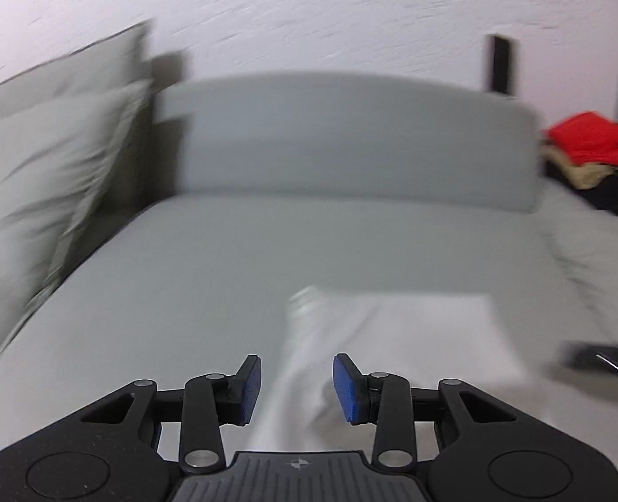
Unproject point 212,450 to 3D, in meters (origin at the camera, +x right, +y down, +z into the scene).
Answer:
(-0.021, 0.042, 0.058)

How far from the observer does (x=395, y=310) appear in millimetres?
328

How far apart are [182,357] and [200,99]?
1.841ft

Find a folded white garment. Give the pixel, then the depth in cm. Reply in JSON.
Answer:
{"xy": [409, 339], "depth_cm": 28.8}

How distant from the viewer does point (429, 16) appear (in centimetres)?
55.6

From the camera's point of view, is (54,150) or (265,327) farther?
(54,150)

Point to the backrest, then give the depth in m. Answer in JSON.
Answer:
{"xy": [356, 138], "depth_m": 0.593}

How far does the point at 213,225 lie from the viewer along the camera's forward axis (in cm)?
51.4

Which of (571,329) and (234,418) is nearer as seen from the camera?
(234,418)

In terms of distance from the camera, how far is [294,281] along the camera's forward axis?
378 millimetres

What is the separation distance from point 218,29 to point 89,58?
0.32 m

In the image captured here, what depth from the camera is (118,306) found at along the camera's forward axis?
342 millimetres

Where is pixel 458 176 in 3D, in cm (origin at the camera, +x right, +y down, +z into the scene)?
(28.6, -14.7, 57.6)

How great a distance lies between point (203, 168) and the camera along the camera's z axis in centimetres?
64.3

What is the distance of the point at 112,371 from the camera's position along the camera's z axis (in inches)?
10.13

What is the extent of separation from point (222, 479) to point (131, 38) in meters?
0.81

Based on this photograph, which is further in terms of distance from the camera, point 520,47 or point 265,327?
point 520,47

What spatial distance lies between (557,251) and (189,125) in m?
0.75

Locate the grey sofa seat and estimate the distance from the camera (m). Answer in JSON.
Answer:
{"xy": [209, 272], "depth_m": 0.400}

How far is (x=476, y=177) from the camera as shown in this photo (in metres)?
0.57
